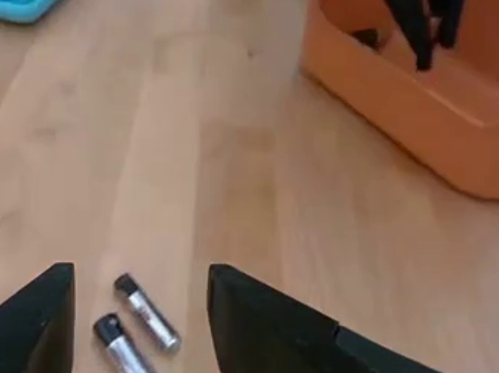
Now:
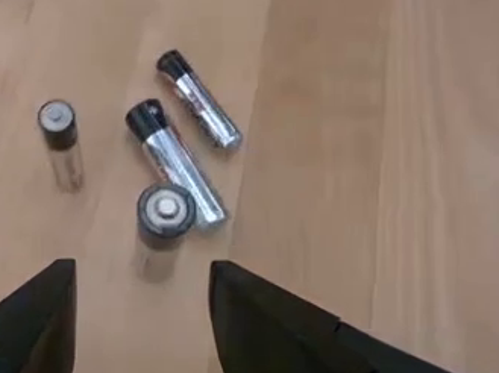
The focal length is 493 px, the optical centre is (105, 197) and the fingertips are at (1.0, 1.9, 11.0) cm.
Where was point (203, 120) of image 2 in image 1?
[151, 327]
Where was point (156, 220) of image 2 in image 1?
out of view
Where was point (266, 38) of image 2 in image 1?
[193, 261]
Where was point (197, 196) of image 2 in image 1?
out of view
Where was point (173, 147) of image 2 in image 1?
[129, 351]
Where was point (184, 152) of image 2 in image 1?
[138, 354]
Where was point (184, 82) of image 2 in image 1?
[135, 297]
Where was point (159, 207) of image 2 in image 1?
out of view
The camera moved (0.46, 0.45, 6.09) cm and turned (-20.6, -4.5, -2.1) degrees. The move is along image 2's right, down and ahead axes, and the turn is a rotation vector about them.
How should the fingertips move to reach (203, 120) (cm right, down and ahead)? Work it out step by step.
In image 1: (151, 327)
Lens distortion: small
Corrected for the turn = (151, 327) rotated by (20.6, 4.5, 2.1) degrees = (187, 149)
Parallax in y = 149 - 120 = 29 px
Pixels from centre = 149 - 197 = -48 px
Depth = (focal length · move down - pixels from centre · move ahead) / parallax = (493 · 0.45 - (-48) · 6.09) / 29 = (221.85 - (-292.32)) / 29 = 514.17 / 29 = 17.7 cm
Right of the camera = (x - centre x) · depth / focal length = (203 - 105) · 17.7 / 493 = 3.5 cm
Down from the camera = (y - centre y) · depth / focal length = (120 - 197) · 17.7 / 493 = -2.8 cm
From the fingertips = (right, down, depth) - fingertips = (3.5, -2.8, 17.7) - (1.0, 1.9, 11.0) = (2.5, -4.7, 6.7) cm
Would closing now pinch that exact spot? no
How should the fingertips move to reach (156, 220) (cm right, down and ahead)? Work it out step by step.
In image 1: out of view, so can't triangulate
Estimated depth ≈ 11.6 cm
Right of the camera = (x - centre x) · depth / focal length = (156 - 105) · 11.6 / 493 = 1.2 cm
Down from the camera = (y - centre y) · depth / focal length = (220 - 197) · 11.6 / 493 = 0.5 cm
From the fingertips = (right, down, depth) - fingertips = (1.2, 0.5, 11.6) - (1.0, 1.9, 11.0) = (0.2, -1.4, 0.6) cm
Would closing now pinch that exact spot? maybe
